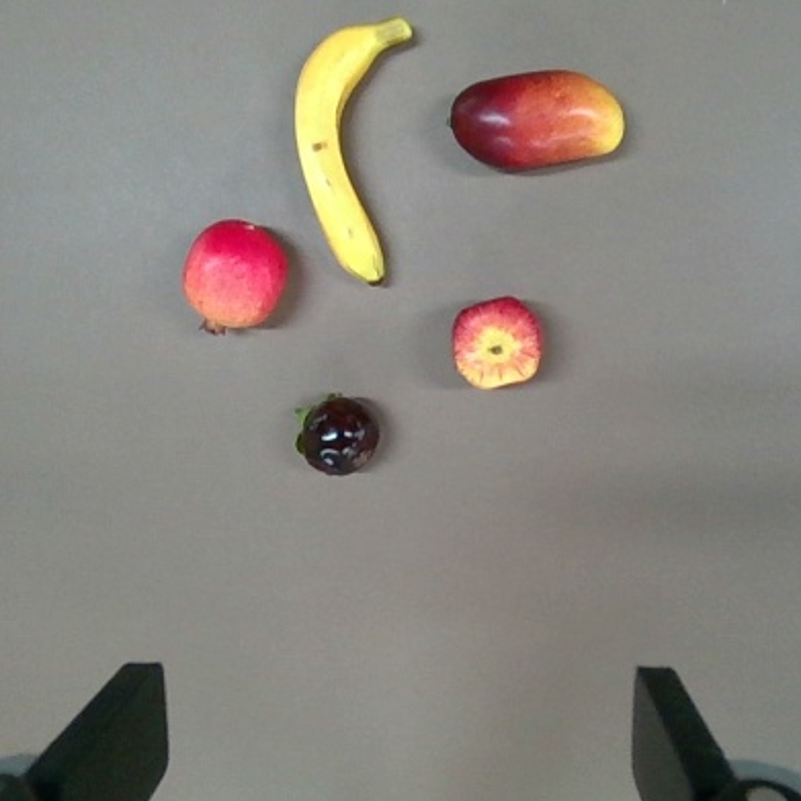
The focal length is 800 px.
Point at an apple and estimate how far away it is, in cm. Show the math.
Pixel: (494, 343)
Edges: (454, 353), (542, 335)
Size in the image = sqrt((542 - 454)**2 + (353 - 335)**2) = 90 px
True size ~ 6.4 cm
Depth = focal length * true size / size in the image = 800 * 6.4 / 90 = 56.9 cm
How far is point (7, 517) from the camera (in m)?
0.68
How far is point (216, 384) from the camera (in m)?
0.65
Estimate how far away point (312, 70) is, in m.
0.57
